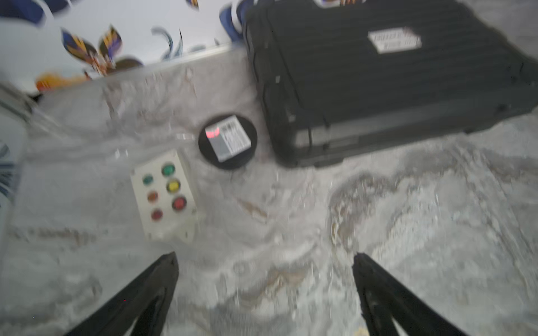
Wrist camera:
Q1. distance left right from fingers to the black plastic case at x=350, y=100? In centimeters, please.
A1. right: 9.8 centimeters

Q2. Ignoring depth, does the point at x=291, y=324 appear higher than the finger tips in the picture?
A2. no

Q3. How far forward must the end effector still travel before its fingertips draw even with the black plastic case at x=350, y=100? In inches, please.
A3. around 6.3 inches

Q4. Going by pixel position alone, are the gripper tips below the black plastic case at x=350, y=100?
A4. yes

